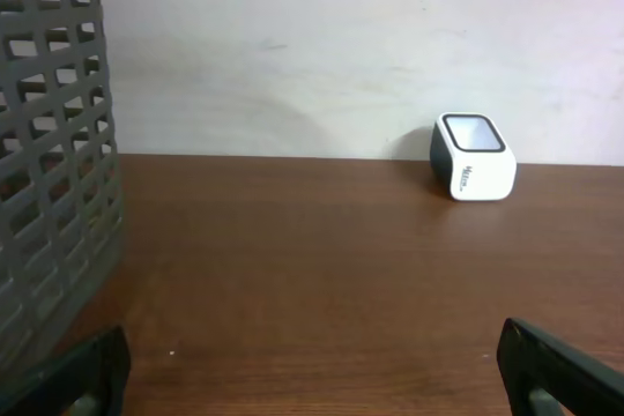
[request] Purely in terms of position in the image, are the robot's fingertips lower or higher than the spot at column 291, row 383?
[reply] higher
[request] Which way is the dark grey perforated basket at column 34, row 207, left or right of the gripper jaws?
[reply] left
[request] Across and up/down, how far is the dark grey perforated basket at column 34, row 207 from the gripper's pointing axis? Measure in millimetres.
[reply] left by 180 mm, down by 31 mm
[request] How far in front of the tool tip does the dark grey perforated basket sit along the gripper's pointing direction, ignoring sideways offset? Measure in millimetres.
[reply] 142 mm
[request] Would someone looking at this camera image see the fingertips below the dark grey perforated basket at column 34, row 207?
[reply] yes
